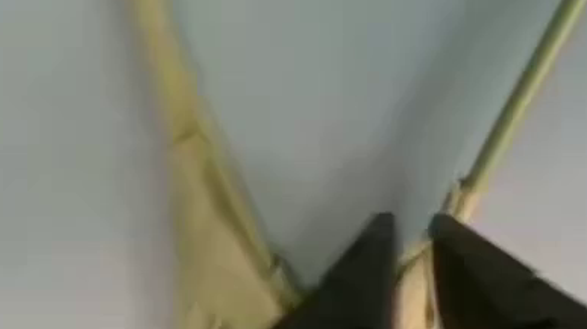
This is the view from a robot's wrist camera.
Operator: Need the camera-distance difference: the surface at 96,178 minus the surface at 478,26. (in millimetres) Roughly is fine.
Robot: The additional distance from the camera to the surface at 96,178, beyond the surface at 478,26, is 43 mm.
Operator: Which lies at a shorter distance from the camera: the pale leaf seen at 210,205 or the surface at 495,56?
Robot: From the camera's viewpoint, the closer of the pale leaf seen at 210,205 and the surface at 495,56 is the surface at 495,56.
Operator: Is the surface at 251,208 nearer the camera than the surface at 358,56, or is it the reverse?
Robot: Comparing the surface at 251,208 and the surface at 358,56, the smaller distance from the camera belongs to the surface at 358,56.
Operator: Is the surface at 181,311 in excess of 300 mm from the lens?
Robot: No.
